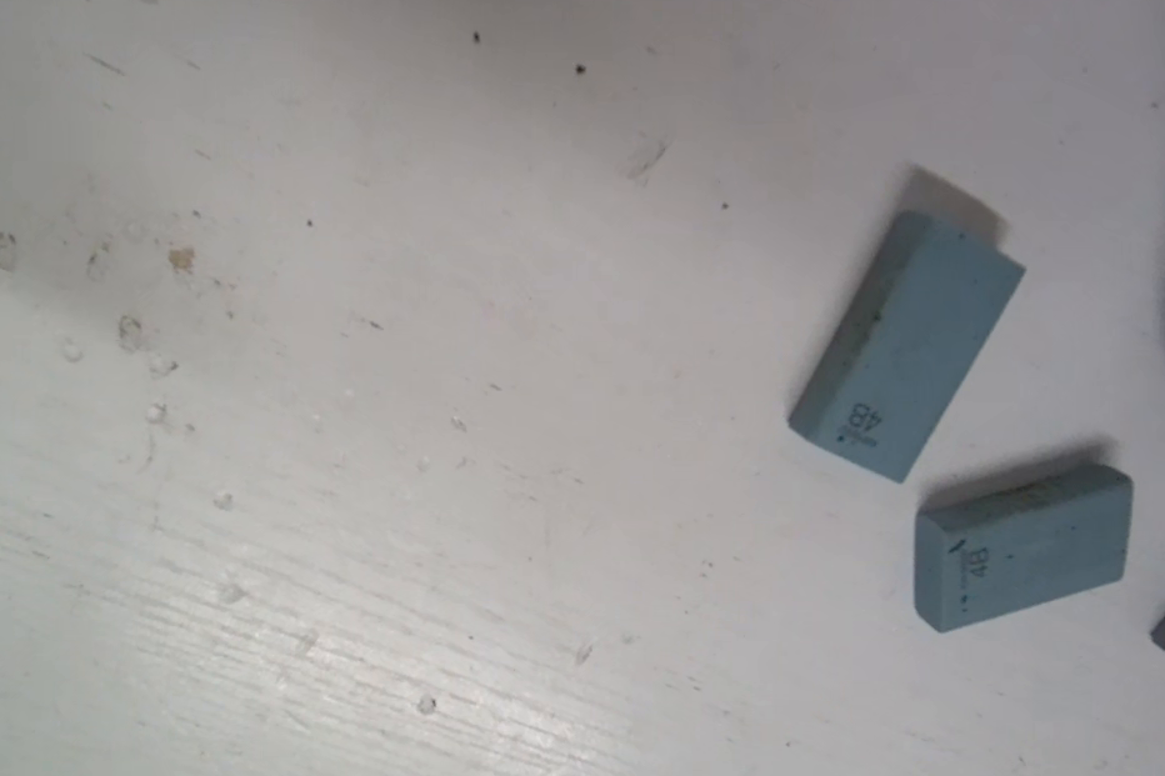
### Does the blue eraser located at (938, 286) fit in 0.012 m of space side to side?
no

### What's the camera depth reading for the blue eraser located at (938, 286)? Answer in meters. A rough figure will do.
0.16 m

